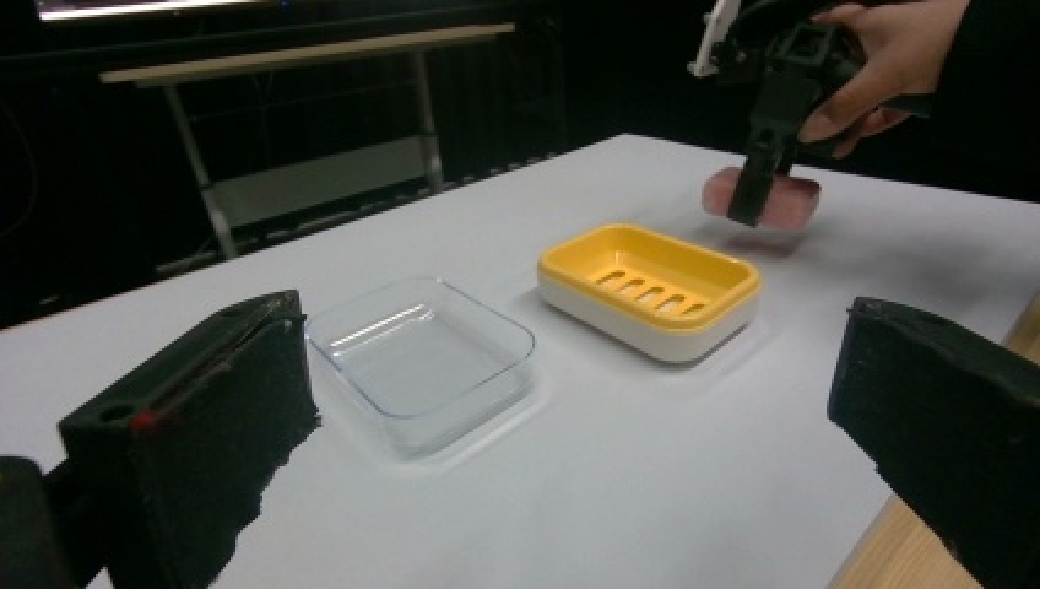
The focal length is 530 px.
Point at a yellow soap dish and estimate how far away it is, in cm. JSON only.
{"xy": [656, 288], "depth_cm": 37.1}
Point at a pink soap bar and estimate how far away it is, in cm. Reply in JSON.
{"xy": [793, 202], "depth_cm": 38.5}
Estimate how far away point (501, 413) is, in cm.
28.8
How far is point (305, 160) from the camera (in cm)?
187.6
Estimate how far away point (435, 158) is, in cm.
197.7
